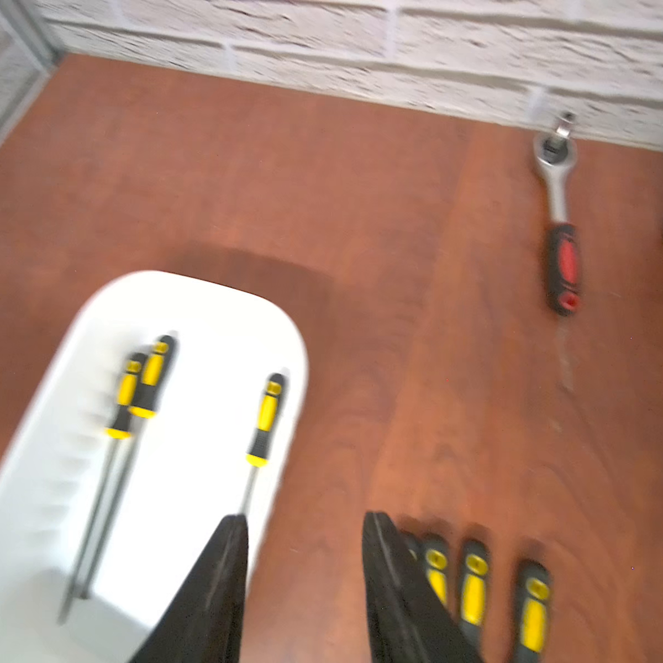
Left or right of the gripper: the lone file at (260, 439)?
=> Left
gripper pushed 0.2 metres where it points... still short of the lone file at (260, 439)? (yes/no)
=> No
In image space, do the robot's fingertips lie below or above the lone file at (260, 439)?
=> Below
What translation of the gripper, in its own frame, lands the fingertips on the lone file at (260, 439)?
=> Left: 0.038 metres, down: 0.092 metres, forward: 0.137 metres
